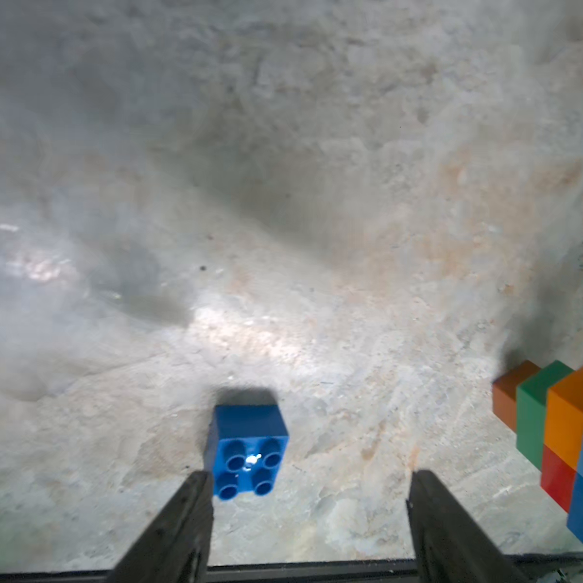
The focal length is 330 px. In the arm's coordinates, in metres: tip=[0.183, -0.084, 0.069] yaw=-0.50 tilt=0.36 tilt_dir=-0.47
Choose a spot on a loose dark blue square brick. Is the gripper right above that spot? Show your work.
Loose dark blue square brick: at (246, 445)
Spot straight below the gripper: (261, 356)
Error right in the image ≈ -0.013 m
Error up in the image ≈ -0.026 m
Image right, in the arm's axes = (cos(yaw), sin(yaw)) = (cos(-0.50), sin(-0.50)) = (0.878, -0.479)
Image up, in the arm's axes = (-sin(yaw), cos(yaw)) = (0.479, 0.878)
Move = error right × image right + error up × image up = -0.013 × (0.878, -0.479) + (-0.026) × (0.479, 0.878) = (-0.024, -0.017) m
New position = tip + move = (0.183, -0.084) + (-0.024, -0.017) = (0.159, -0.101) m
Distance to move = √((-0.024)² + (-0.017)²) = 0.029 m
Lined up (within 0.02 m)? 0.029 ≥ 0.02, so no
